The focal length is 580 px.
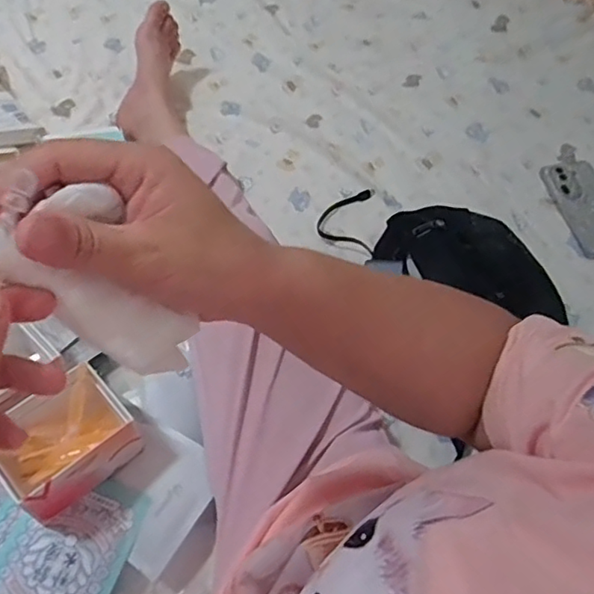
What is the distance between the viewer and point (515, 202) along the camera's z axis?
2.721ft

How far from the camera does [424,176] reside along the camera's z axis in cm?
85.6

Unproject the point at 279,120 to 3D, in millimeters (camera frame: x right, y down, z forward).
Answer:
(-28, -284, 940)

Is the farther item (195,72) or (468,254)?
(195,72)

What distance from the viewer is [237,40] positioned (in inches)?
41.81

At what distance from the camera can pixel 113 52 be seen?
1.041m

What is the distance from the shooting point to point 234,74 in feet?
3.335

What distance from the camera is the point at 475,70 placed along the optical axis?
39.02 inches

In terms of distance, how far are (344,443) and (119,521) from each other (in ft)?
0.775

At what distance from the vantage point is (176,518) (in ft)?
1.883

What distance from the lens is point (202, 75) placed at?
1.018 m

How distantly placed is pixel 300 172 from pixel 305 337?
0.610m

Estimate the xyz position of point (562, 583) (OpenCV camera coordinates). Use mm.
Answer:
(100, 108, 215)

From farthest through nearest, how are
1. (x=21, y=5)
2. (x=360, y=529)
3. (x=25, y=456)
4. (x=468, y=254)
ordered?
(x=21, y=5), (x=468, y=254), (x=25, y=456), (x=360, y=529)

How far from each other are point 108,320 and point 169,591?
435 millimetres

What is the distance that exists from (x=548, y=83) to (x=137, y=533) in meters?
0.946

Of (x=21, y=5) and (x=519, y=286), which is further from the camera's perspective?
(x=21, y=5)

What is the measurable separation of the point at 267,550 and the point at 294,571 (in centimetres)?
4.5

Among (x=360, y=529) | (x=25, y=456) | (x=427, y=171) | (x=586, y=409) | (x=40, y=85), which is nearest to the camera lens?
(x=586, y=409)

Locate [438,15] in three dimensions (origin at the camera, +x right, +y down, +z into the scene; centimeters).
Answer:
(26.6, -52.7, 108.7)

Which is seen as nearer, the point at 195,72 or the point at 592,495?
the point at 592,495

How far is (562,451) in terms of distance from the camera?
275 mm

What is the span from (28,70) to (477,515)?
41.04 inches
